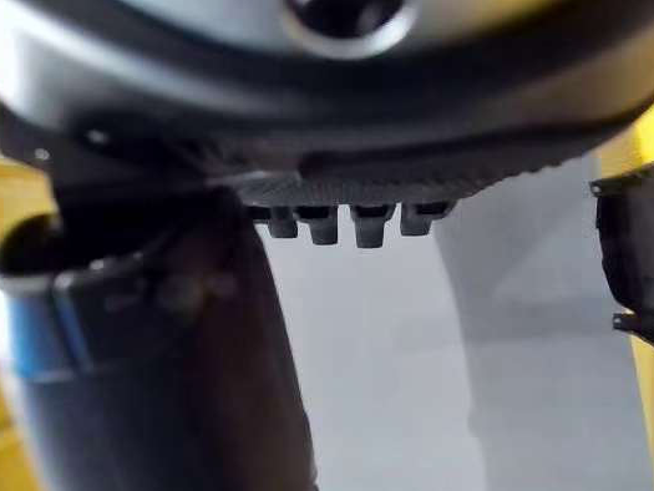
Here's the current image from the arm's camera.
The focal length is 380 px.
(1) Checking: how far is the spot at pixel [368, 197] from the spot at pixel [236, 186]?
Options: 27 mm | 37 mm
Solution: 27 mm
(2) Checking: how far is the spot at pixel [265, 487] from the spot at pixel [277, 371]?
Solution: 20 mm.
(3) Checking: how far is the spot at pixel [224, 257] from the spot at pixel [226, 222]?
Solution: 6 mm.
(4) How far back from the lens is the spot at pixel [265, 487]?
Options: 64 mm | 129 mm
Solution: 64 mm
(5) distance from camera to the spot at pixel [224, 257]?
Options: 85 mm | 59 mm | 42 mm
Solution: 59 mm
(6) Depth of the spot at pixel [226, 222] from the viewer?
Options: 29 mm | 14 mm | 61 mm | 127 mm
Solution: 61 mm
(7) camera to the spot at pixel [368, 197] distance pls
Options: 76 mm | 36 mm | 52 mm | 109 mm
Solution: 76 mm
